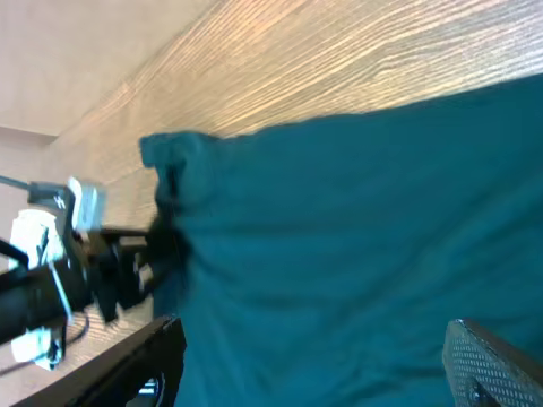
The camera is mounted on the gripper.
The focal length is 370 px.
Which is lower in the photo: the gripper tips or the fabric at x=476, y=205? The gripper tips
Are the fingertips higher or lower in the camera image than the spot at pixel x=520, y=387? Higher
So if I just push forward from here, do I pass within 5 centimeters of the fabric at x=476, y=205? No
